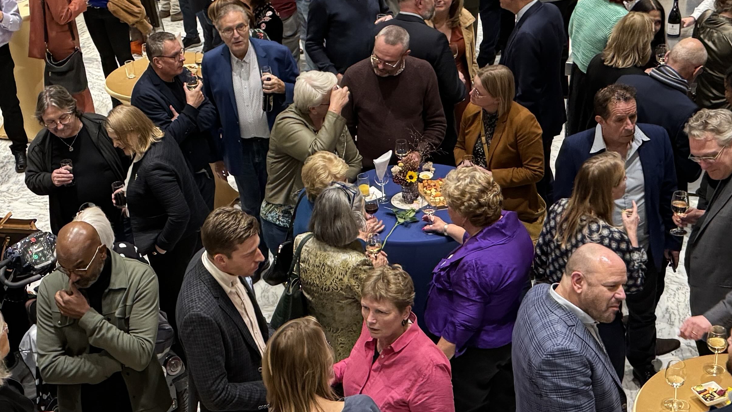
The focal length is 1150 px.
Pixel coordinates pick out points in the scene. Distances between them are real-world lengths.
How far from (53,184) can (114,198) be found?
0.99 ft

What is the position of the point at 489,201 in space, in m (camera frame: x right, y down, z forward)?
(0.46, -0.02, 4.41)

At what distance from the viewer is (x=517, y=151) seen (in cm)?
558

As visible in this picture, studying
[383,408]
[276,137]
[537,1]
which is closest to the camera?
[383,408]

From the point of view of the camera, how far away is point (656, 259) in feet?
17.3

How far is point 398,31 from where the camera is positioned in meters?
5.69

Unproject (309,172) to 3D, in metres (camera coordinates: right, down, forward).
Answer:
(-0.25, -0.15, 4.99)

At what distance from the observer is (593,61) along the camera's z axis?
233 inches

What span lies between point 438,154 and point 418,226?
0.84 metres

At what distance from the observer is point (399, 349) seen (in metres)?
3.81

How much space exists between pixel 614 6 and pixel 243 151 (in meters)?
2.22

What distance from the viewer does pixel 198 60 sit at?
790cm

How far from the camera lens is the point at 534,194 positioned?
5753 mm

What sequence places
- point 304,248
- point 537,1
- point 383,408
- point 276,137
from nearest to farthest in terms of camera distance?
1. point 383,408
2. point 304,248
3. point 276,137
4. point 537,1

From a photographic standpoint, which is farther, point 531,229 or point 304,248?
point 531,229

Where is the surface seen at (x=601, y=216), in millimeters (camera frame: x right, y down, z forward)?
(910, 39, 4538)

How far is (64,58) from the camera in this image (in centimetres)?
797

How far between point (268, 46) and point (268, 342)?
3.00m

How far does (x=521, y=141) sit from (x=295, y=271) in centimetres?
151

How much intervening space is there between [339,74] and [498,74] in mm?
1702

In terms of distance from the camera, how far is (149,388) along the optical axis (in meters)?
4.49

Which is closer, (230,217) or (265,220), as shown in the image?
(230,217)
